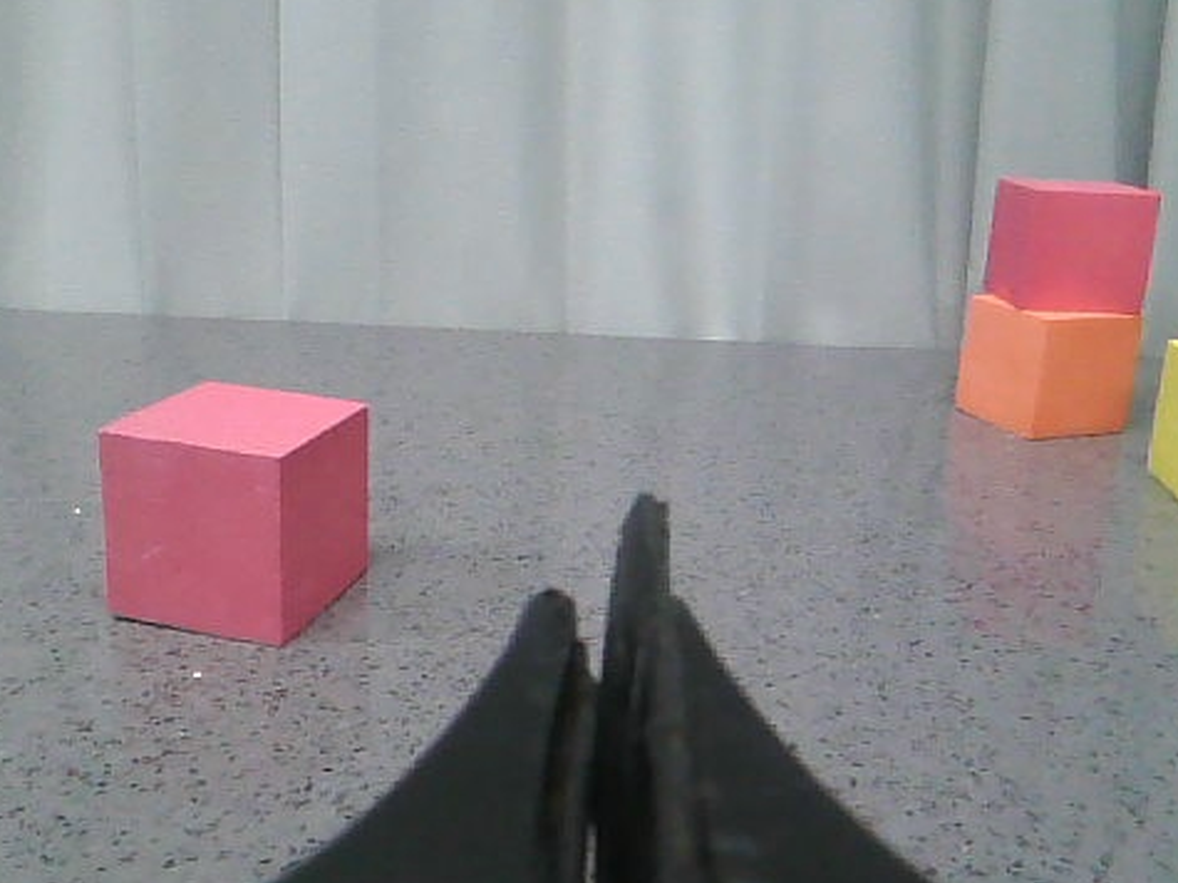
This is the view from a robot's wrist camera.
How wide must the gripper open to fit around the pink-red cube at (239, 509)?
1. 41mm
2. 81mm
2
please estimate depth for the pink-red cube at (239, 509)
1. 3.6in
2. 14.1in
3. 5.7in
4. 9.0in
2
